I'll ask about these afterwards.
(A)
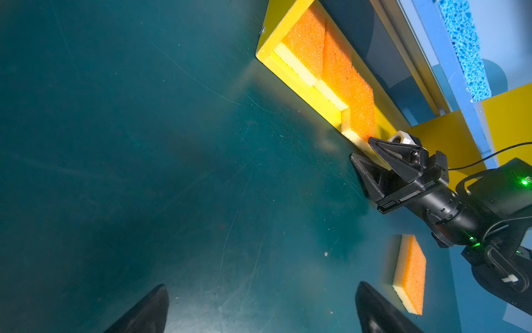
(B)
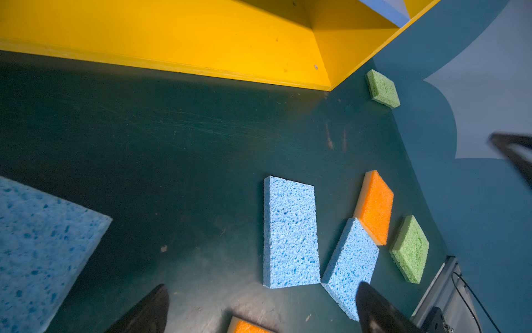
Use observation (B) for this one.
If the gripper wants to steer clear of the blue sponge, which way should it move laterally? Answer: Right.
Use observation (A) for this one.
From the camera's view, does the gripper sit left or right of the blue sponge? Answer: Left.
